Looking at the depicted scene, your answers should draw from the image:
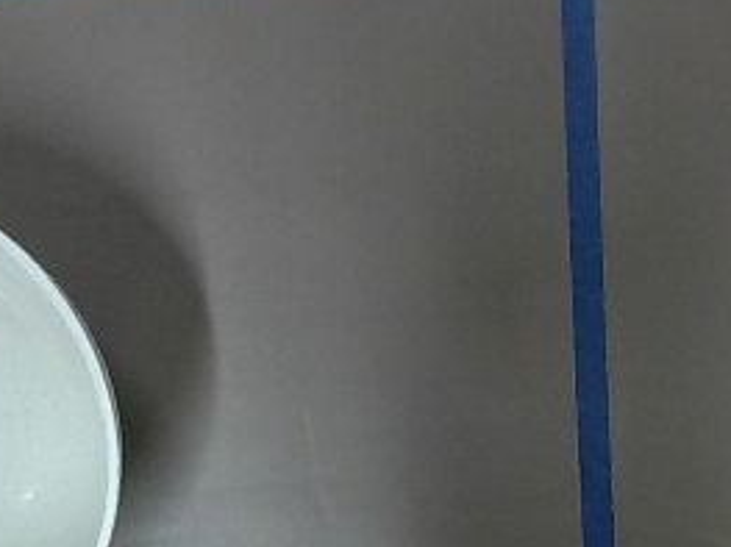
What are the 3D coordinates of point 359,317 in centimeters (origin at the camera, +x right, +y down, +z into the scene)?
(-0.2, 1.4, 40.0)

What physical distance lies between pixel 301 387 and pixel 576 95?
0.122 m

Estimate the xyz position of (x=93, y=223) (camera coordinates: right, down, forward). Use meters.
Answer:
(-0.084, -0.015, 0.402)

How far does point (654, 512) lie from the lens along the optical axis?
39.8 centimetres

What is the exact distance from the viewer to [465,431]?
1.310ft

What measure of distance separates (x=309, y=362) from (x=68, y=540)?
9.1 cm

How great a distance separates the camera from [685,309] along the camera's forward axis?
1.301 ft

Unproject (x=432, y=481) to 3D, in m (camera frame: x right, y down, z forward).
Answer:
(0.021, 0.065, 0.400)

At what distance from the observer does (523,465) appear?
399 mm

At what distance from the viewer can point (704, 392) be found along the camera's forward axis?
397 millimetres

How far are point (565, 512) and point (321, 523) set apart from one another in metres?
0.077

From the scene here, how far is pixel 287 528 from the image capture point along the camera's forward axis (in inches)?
15.81

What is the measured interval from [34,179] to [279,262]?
0.261ft

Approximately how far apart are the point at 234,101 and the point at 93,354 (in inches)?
4.13

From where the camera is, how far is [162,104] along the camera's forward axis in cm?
40.0

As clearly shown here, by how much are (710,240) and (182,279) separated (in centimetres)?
16.2

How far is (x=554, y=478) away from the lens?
1.308ft

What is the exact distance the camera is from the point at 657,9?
0.396 meters
